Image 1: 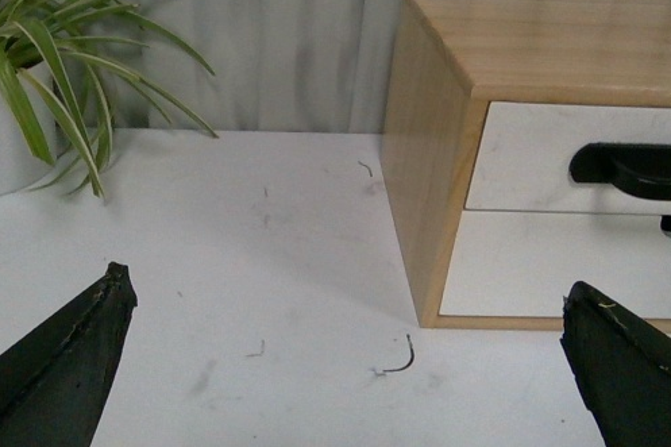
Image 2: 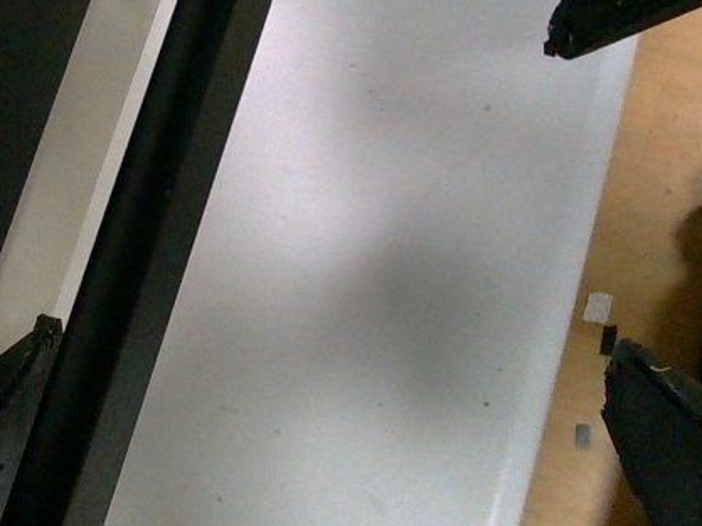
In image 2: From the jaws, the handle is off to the left as seen in the photo.
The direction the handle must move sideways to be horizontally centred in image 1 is left.
